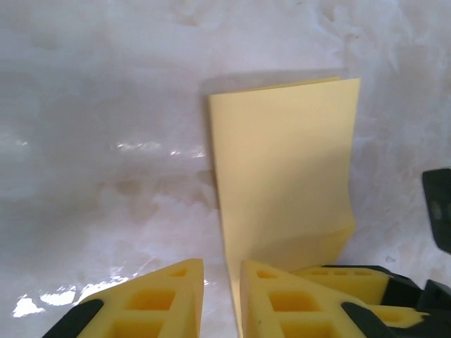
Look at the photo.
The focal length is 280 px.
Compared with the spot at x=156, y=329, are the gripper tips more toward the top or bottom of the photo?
top
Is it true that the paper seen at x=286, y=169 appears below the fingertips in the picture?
no
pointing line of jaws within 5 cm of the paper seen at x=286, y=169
yes
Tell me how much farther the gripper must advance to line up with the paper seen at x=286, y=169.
72 mm
